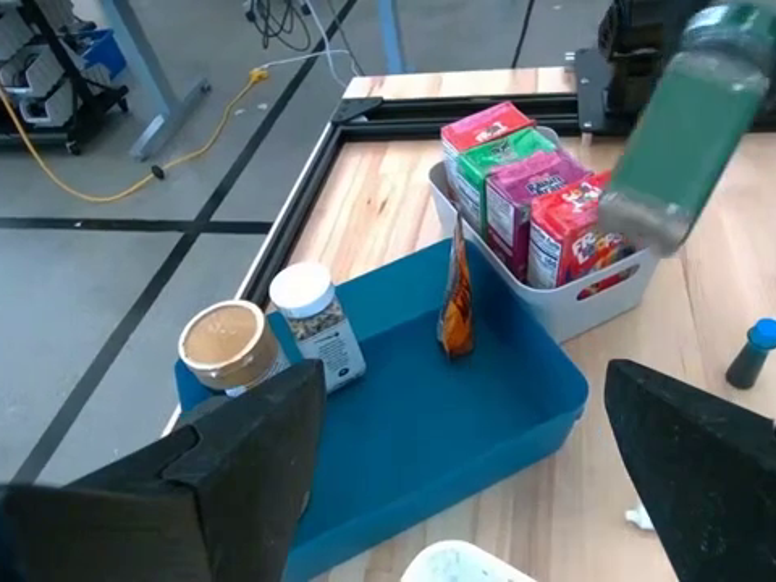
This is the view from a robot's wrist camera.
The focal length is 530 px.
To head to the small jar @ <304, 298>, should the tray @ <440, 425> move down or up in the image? up
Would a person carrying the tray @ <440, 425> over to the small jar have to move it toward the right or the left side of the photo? left
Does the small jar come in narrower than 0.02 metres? no
